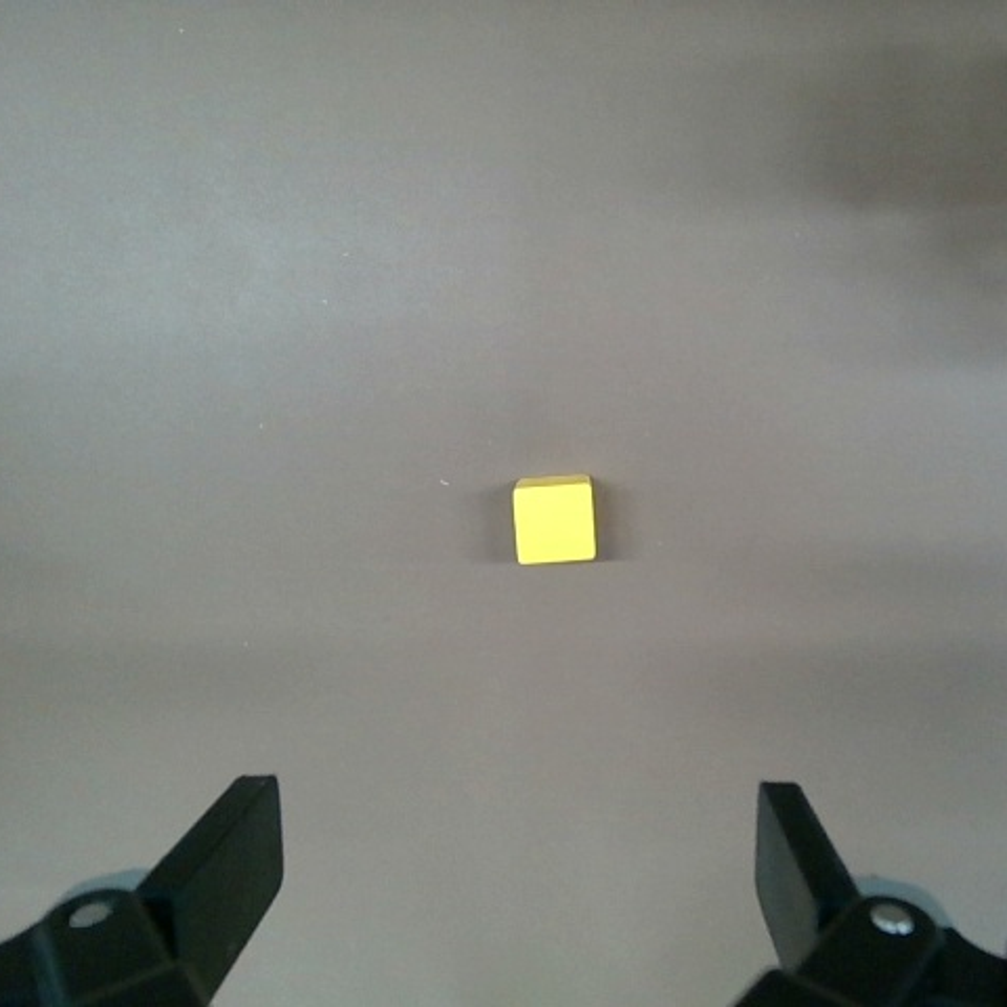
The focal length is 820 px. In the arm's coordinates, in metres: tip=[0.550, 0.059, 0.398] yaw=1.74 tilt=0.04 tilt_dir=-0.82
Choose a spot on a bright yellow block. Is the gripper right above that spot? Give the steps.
Bright yellow block: pixel (554, 504)
Going straight down, the gripper lands at: (575, 524)
Gap right in the picture ~ -0.013 m
Gap up in the picture ~ 0.013 m
Picture right, in the arm's axes = (cos(yaw), sin(yaw)) = (cos(1.74), sin(1.74)) = (-0.168, 0.986)
Picture up, in the arm's axes = (-sin(yaw), cos(yaw)) = (-0.986, -0.168)
Move = gap right * picture right + gap up * picture up = -0.013 * (-0.168, 0.986) + 0.013 * (-0.986, -0.168) = (-0.011, -0.015) m
Goal = tip + move = (0.550, 0.059) + (-0.011, -0.015) = (0.539, 0.044) m
Distance to move = sqrt((-0.011)**2 + (-0.015)**2) = 0.019 m
Lined up (within 0.02 m)? 0.019 < 0.02, so yes
